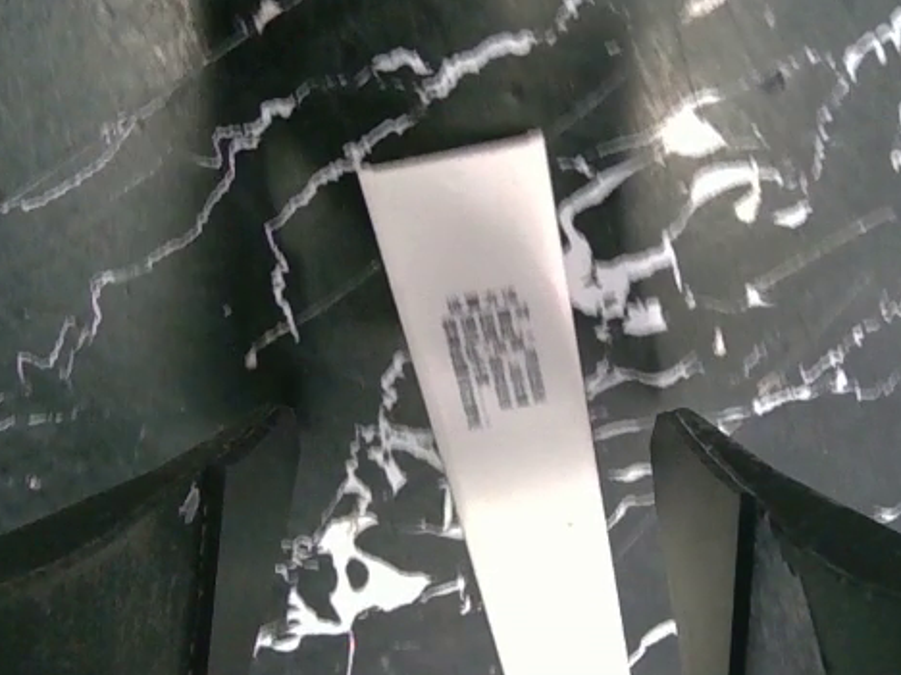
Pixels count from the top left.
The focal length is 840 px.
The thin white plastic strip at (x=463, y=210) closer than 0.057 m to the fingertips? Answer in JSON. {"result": true}
